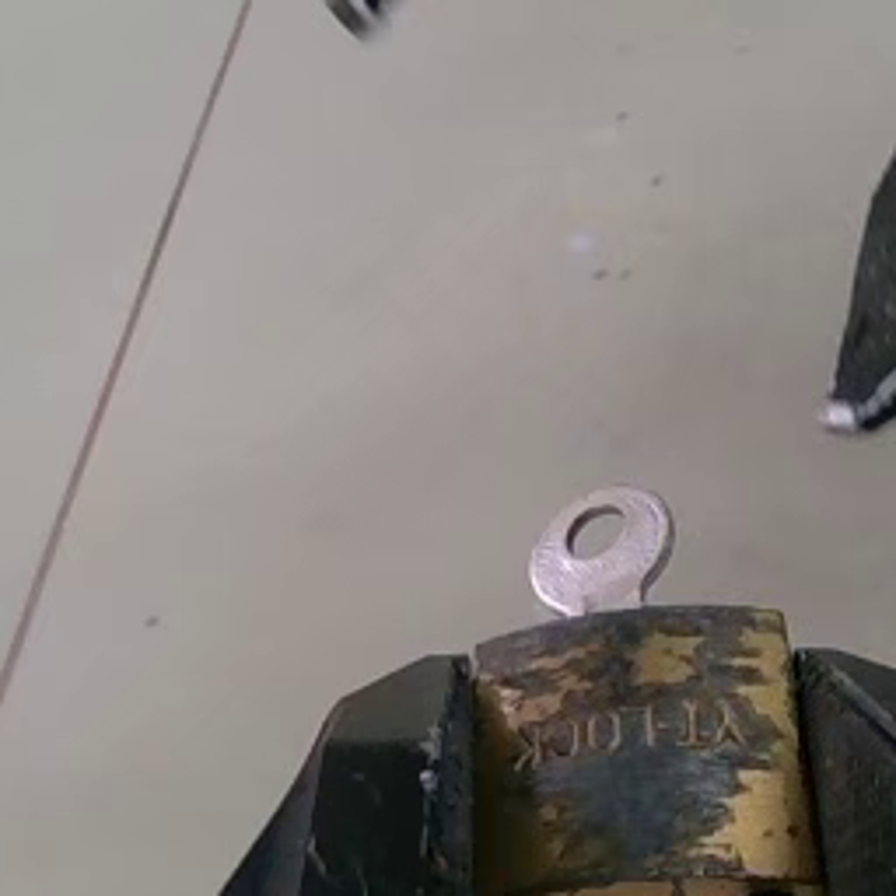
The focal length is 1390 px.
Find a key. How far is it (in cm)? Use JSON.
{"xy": [603, 551], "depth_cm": 10.9}
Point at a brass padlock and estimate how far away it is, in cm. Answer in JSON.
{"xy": [631, 782], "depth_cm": 8.9}
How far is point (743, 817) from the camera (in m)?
0.088
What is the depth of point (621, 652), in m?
0.095
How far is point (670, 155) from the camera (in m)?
0.281
